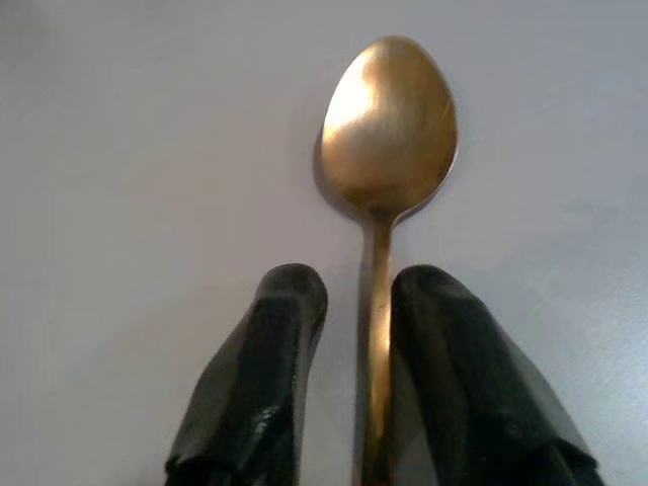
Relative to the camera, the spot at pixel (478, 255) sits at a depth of 10.4 centimetres.
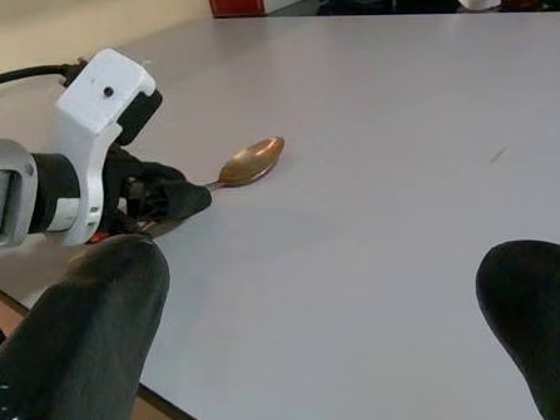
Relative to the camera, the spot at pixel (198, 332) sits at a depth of 25.0 centimetres.
